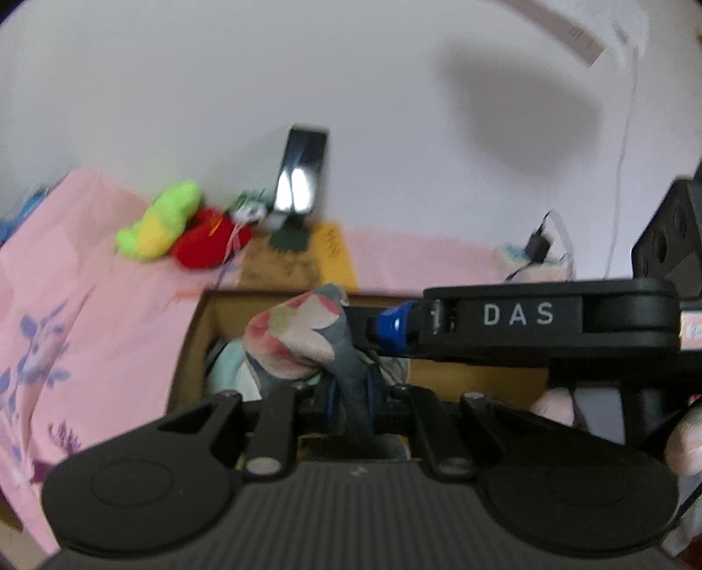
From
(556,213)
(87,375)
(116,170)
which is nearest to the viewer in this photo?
(87,375)

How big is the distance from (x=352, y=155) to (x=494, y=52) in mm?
372

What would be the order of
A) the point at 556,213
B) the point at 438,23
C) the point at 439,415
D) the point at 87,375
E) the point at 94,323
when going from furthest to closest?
the point at 556,213 → the point at 438,23 → the point at 94,323 → the point at 87,375 → the point at 439,415

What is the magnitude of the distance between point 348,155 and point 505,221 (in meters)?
0.400

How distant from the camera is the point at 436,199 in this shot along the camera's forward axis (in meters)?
0.656

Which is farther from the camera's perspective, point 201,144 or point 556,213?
point 556,213

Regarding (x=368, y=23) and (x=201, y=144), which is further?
(x=201, y=144)

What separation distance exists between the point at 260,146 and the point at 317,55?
0.197 meters

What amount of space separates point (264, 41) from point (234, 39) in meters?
0.056

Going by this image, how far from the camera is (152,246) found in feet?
1.404

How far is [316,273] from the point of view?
1.597ft

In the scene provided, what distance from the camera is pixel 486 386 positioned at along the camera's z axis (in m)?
0.355

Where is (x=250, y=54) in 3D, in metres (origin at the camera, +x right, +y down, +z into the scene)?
(-0.188, -0.408, 0.432)

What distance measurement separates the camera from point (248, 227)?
52.3cm

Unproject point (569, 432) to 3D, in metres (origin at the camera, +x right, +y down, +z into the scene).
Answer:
(0.052, 0.035, 0.063)

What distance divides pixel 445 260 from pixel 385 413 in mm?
566

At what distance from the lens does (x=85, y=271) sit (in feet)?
1.192

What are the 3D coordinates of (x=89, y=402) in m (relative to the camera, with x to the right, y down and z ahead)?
(-0.281, 0.117, 0.236)

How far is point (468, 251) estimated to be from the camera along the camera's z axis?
68.2cm

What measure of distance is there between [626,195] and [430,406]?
3.518ft

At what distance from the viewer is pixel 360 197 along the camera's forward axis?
63.0 cm

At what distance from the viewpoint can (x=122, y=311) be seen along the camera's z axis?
343mm

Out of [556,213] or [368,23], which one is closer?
[368,23]
